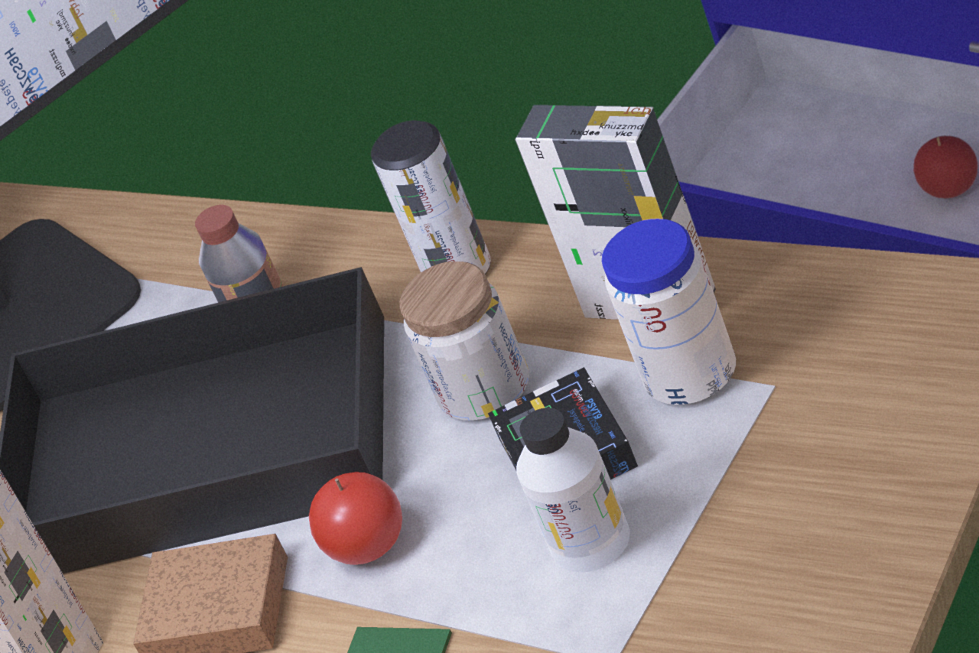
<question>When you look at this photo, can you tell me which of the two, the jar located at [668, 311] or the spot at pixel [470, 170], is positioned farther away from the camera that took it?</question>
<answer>spot at pixel [470, 170]</answer>
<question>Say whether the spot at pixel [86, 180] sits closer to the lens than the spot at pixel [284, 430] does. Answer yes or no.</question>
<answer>No.</answer>
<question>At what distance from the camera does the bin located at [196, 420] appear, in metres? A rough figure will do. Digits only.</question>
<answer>2.2</answer>
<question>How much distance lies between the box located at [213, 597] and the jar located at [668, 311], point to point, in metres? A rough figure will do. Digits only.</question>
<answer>0.4</answer>
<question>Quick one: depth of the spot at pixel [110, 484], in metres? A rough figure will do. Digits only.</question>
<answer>2.2</answer>
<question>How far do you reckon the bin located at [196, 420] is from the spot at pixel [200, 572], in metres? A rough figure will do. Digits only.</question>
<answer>0.2</answer>
